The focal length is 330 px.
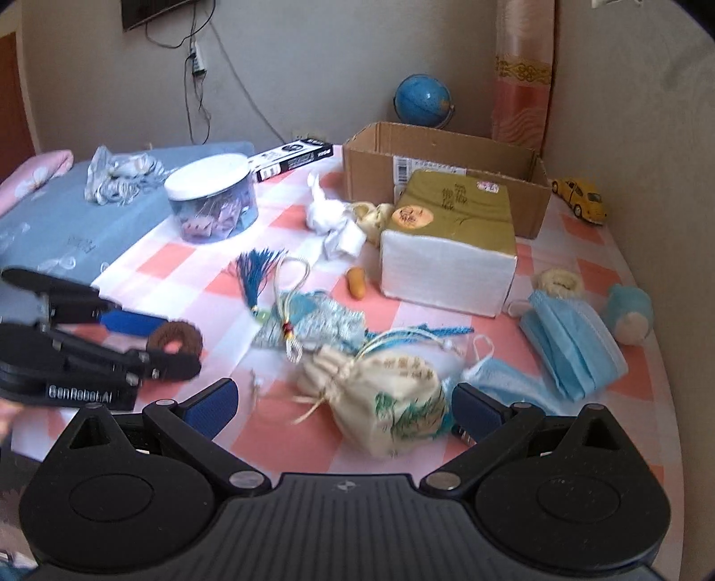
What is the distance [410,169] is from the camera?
0.319 meters

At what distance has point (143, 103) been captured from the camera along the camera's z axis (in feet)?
4.631

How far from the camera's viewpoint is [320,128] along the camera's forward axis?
1320mm

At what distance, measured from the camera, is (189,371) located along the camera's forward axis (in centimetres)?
19.8

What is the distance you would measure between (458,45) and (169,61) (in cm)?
142.4

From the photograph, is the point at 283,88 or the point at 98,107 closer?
the point at 283,88

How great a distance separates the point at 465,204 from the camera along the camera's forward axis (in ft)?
0.806

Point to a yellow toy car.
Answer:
[581, 200]

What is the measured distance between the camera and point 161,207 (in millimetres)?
699

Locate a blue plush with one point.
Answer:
(630, 312)

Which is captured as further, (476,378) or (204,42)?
(204,42)

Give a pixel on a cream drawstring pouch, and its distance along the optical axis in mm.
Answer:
(389, 402), 155 mm

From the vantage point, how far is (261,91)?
1255mm

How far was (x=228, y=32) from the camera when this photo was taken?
1059 mm

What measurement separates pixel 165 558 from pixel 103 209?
899mm

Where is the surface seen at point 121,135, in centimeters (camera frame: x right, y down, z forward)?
(-150.2, -113.7, 160.5)

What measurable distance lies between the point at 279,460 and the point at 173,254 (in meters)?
0.265

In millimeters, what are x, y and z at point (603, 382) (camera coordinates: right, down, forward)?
(162, 48, 162)

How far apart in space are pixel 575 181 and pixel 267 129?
4.611ft

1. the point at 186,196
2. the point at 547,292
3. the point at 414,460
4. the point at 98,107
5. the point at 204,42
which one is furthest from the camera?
the point at 98,107
